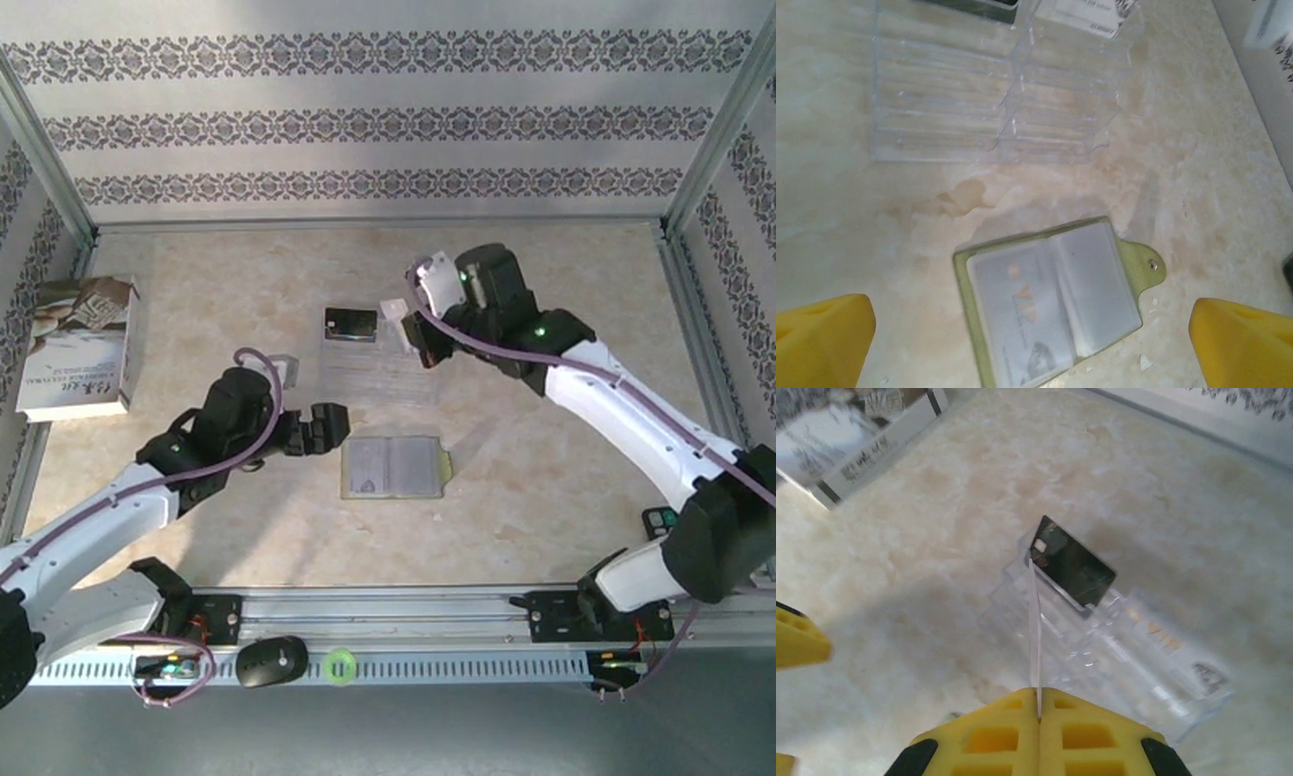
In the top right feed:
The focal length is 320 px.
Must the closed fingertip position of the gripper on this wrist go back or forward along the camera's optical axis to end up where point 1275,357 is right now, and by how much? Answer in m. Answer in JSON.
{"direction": "back", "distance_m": 0.031}

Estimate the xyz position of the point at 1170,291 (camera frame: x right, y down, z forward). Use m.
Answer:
(0.144, 0.097, 0.323)

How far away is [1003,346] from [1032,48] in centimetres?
27.5

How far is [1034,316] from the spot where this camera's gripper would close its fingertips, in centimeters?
14.8

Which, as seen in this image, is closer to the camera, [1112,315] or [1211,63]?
[1112,315]

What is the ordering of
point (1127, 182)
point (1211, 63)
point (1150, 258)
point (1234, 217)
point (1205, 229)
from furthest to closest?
point (1211, 63) > point (1234, 217) > point (1205, 229) > point (1127, 182) > point (1150, 258)

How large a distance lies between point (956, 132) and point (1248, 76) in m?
0.612

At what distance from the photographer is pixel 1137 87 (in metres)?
0.399

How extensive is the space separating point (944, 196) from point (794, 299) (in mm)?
107

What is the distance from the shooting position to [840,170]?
204mm

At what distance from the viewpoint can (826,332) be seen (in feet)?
0.242

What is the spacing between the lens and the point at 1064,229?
27.8 cm

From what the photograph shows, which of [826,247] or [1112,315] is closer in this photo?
[826,247]

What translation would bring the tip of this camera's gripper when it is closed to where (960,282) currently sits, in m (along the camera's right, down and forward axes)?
(-0.048, 0.025, 0.127)

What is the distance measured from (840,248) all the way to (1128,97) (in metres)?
0.339

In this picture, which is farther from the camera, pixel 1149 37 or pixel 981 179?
pixel 1149 37

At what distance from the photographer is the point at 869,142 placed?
0.716 ft

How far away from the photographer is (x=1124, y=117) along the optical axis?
1.207 feet

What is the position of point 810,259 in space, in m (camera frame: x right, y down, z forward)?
(-0.127, 0.037, 0.183)

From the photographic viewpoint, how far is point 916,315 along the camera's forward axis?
20.3 centimetres

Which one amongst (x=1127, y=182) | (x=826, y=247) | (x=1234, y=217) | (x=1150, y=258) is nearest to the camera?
(x=826, y=247)

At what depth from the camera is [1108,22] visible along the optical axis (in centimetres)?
25.8

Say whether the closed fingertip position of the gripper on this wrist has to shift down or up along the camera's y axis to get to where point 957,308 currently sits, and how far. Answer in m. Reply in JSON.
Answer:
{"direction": "down", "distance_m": 0.042}

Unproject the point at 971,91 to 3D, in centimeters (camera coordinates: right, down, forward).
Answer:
(-5.0, -9.0, 27.1)

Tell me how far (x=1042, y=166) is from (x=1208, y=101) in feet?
1.141

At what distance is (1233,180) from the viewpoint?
1.487 feet

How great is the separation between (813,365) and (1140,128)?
376mm
